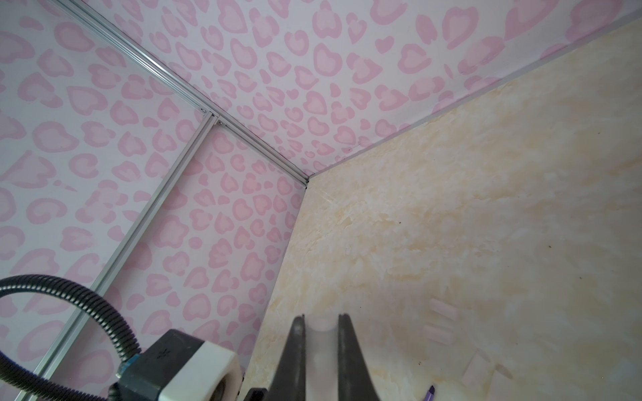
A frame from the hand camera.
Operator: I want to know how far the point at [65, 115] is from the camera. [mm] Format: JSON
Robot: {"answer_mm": 538}
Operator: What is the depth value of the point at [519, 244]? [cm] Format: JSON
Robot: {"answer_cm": 29.3}
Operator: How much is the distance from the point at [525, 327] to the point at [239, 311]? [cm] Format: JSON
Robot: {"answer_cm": 69.6}
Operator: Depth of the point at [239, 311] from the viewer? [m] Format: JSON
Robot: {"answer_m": 0.712}
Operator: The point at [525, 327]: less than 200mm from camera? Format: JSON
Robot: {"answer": false}
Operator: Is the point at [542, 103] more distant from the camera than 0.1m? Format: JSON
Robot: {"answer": true}
